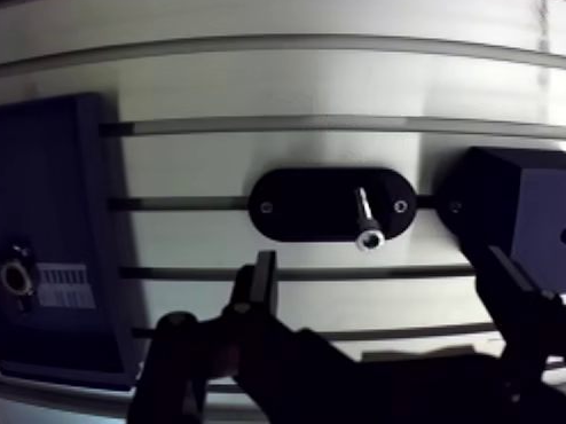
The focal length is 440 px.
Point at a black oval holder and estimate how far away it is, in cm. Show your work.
Location: (330, 205)
Edges: (246, 209), (416, 209)
Span in the image = 416 - 246 = 170 px
Real span ≈ 10.5 cm
Depth = focal length · real span / span in the image = 440 · 10.5 / 170 = 27.2 cm
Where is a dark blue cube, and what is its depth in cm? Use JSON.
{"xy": [552, 217], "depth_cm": 20.8}
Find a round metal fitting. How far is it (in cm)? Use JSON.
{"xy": [13, 276], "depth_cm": 27.5}
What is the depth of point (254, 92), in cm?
25.6
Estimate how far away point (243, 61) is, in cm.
25.0
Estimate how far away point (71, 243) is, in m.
0.276
